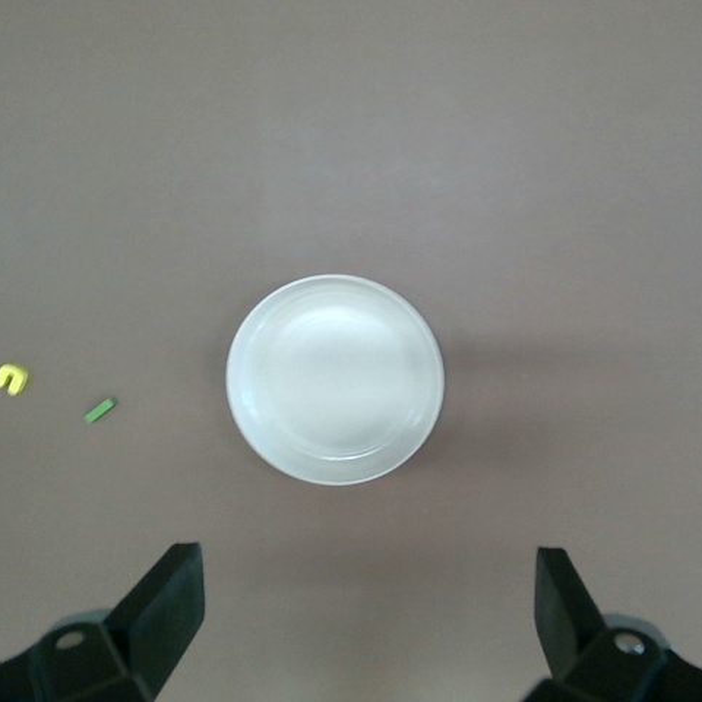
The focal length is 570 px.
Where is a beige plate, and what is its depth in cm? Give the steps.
Location: (335, 380)
Opposite edges: (225, 380), (443, 380)
Apparent size = 443 − 225 = 218 px
True size ≈ 19.9 cm
Distance = focal length × true size ÷ apparent size = 570 × 19.9 ÷ 218 = 52.0 cm
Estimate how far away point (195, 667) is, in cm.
59.5
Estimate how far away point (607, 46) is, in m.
0.494
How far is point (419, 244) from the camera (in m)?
0.522
